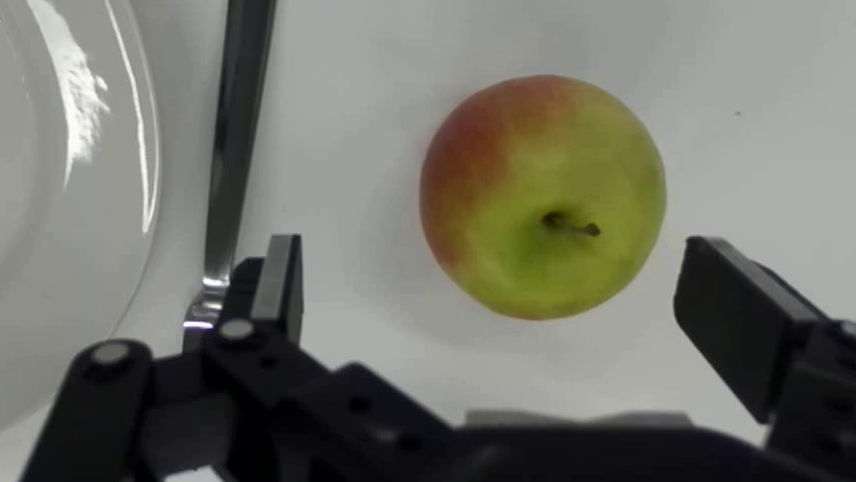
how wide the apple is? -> Around 6.5 cm across.
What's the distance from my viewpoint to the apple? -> Estimated at 17.4 cm.
